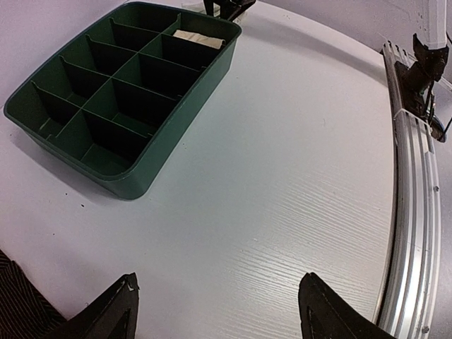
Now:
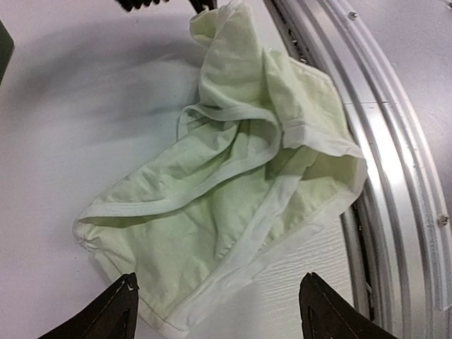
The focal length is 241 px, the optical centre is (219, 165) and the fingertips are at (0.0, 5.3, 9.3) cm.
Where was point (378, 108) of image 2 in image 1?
[421, 253]
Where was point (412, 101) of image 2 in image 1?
[441, 257]
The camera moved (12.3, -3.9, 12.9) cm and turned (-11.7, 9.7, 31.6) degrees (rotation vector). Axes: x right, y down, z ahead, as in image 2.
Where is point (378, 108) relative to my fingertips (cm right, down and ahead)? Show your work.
Match in image 1: (421, 253)
Lens distortion: too large to triangulate
Depth ≈ 18.2 cm
Right of the camera ≈ 14.5 cm
Down from the camera ≈ -5.2 cm
From the fingertips = (right, down, depth) - fingertips = (14.5, -5.2, 18.2) - (0.0, 5.3, 9.3) = (14.5, -10.5, 8.9) cm
Would closing now pinch that exact spot? no
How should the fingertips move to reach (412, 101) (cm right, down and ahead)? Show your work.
Match in image 1: (441, 257)
Lens distortion: too large to triangulate
Depth ≈ 18.7 cm
Right of the camera ≈ 20.0 cm
Down from the camera ≈ -6.6 cm
From the fingertips = (right, down, depth) - fingertips = (20.0, -6.6, 18.7) - (0.0, 5.3, 9.3) = (20.0, -11.9, 9.4) cm
Would closing now pinch that exact spot? no
